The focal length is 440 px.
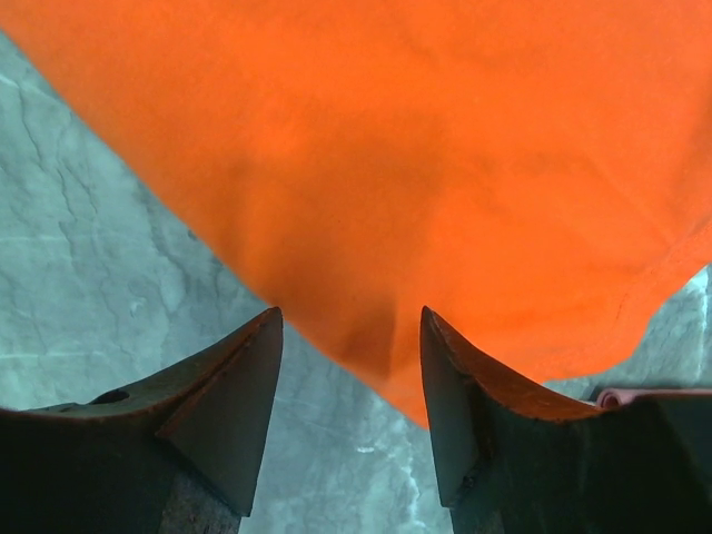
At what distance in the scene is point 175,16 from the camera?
4.34 inches

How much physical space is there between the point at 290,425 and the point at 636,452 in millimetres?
173

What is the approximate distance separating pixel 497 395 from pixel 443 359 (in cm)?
2.5

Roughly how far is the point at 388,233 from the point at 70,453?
4.74 inches

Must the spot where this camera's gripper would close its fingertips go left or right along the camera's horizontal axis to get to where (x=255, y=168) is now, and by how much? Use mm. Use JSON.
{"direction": "left", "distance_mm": 28}

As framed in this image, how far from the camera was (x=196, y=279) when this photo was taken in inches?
5.77

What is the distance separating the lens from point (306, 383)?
181 mm

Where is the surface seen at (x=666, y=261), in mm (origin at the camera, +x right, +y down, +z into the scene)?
(139, -1, 199)

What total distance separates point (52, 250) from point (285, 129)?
0.258 ft

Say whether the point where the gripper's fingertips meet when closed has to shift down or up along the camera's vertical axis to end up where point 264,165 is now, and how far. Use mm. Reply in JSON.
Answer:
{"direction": "up", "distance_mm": 49}

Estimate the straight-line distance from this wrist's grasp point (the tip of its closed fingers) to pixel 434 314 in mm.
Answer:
30

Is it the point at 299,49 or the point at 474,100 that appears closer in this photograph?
the point at 299,49

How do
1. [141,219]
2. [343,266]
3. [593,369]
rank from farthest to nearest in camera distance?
[593,369] → [343,266] → [141,219]

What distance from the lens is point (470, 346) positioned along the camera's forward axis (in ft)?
0.354

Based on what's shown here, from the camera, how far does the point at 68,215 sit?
0.415 ft

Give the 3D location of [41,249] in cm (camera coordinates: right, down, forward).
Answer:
(-9.6, -0.4, 12.9)

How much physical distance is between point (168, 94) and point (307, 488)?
18.4 cm

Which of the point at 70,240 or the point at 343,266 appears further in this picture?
the point at 343,266

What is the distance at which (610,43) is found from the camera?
0.145 meters

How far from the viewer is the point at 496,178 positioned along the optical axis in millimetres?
158

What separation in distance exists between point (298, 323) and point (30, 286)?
0.086 m

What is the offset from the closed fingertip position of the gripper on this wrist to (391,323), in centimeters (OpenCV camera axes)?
(1.6, 0.5, 2.7)

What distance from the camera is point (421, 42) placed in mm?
129

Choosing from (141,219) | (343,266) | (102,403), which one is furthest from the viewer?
(343,266)

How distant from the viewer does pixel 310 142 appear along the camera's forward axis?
0.135m

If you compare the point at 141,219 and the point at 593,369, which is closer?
the point at 141,219

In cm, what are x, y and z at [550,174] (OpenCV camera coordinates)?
(6.9, -3.4, 16.3)
